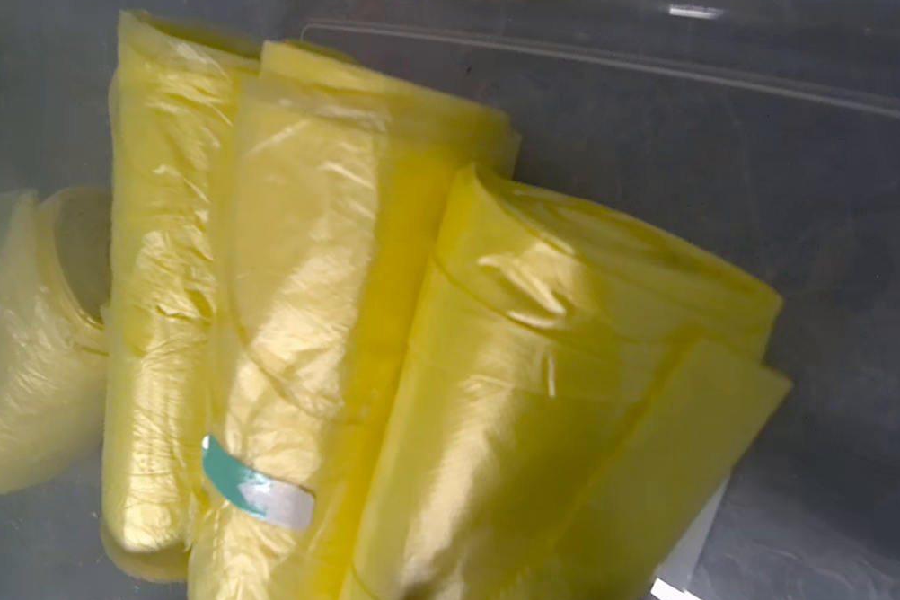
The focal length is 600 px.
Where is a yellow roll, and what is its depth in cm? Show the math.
Pixel: (18, 410)
Edge pixels: (13, 490), (30, 191)
Apparent size = √((30 - 13)² + (490 - 191)²) = 299 px
True size ≈ 10.8 cm
Distance from the camera = focal length · true size / apparent size = 600 · 10.8 / 299 = 21.7 cm
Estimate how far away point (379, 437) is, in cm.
11.3
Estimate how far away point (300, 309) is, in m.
0.107
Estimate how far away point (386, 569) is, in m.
0.100
